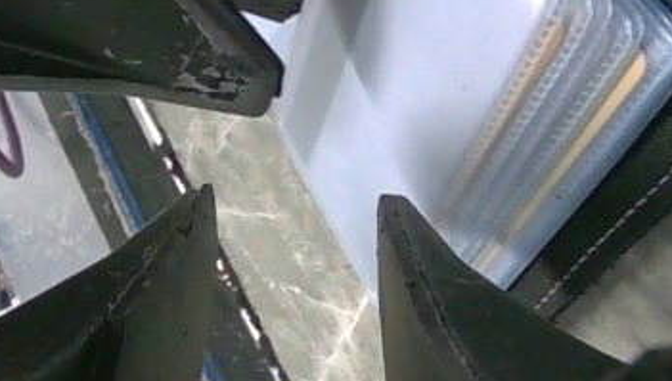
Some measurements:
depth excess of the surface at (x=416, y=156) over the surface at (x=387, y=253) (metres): 0.037
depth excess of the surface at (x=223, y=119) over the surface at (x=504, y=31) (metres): 0.139
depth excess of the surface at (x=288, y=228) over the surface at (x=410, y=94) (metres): 0.100
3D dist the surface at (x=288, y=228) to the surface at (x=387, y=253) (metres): 0.134
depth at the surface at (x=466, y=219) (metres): 0.151
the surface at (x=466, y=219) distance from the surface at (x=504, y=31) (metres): 0.040
